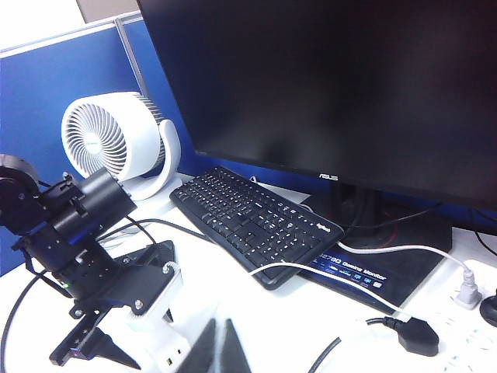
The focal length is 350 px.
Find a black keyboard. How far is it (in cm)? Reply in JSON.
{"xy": [261, 227], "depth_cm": 60.5}
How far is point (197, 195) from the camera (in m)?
0.782
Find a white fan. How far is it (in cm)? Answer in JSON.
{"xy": [118, 132], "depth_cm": 77.1}
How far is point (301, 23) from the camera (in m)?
0.390
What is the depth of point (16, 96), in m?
0.722
